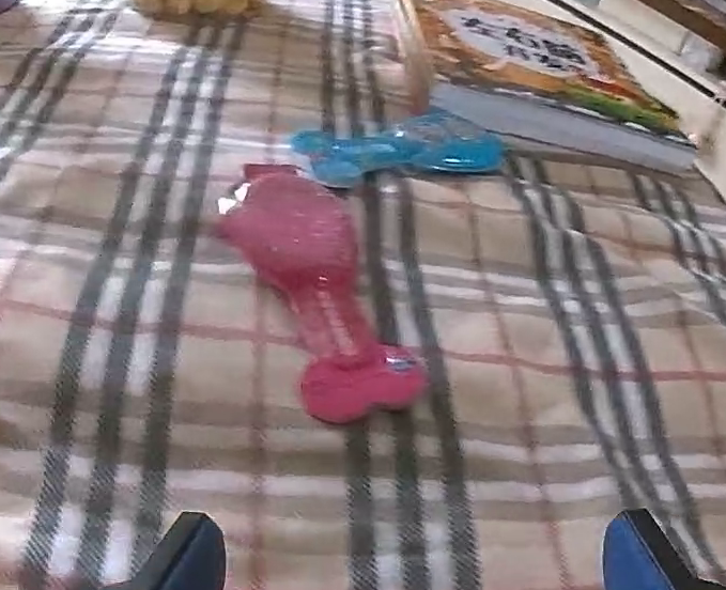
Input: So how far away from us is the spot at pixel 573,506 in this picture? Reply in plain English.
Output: Along the camera's viewing axis, the spot at pixel 573,506 is 17.1cm out.
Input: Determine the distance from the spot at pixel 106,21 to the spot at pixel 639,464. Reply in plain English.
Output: The spot at pixel 106,21 and the spot at pixel 639,464 are 35.9cm apart.
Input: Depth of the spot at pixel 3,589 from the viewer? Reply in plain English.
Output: The distance from the camera to the spot at pixel 3,589 is 12.4cm.
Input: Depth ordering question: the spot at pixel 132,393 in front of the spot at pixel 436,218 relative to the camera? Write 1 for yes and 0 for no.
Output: 1
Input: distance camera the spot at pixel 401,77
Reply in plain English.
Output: The camera depth at the spot at pixel 401,77 is 35.9cm.
